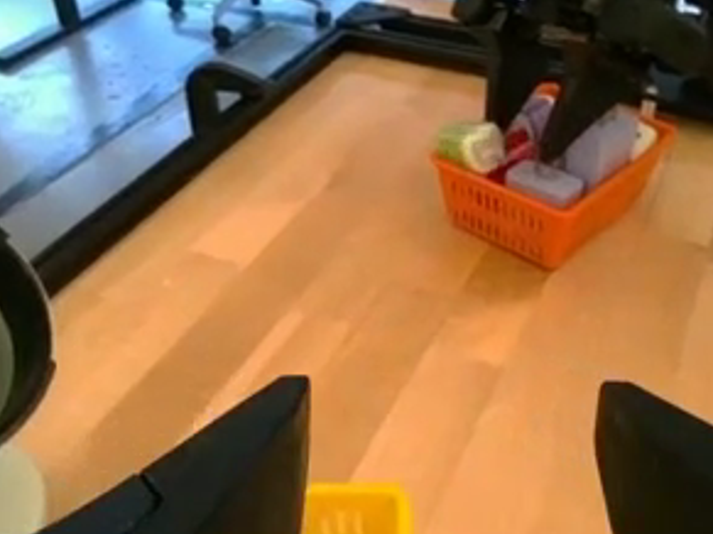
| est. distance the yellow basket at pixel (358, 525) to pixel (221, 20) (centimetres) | 296.9 |
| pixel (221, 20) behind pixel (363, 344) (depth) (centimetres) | 258.1 |
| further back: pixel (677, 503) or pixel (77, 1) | pixel (77, 1) |
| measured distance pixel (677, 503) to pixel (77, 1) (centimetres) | 351.3 |
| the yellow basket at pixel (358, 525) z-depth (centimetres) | 33.8 |
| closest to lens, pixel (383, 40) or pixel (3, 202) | pixel (383, 40) |
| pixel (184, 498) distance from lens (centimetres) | 7.0 |
